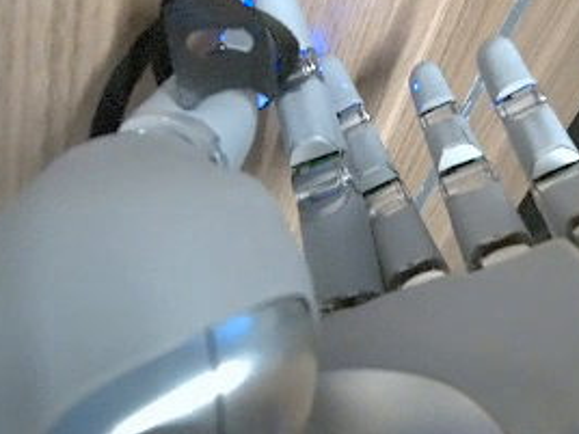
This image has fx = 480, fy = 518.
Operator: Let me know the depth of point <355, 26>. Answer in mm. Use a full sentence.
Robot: The distance between the lens and point <355, 26> is 179 mm.
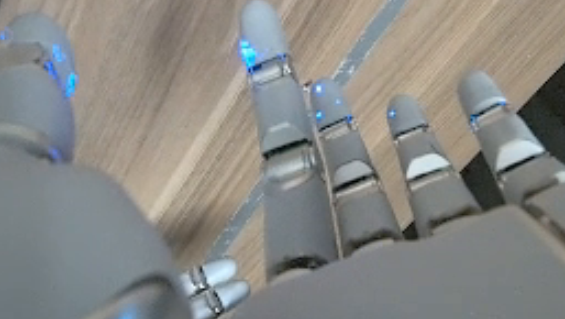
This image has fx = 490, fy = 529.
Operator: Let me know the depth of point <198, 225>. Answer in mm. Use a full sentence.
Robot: The distance between the lens and point <198, 225> is 401 mm.
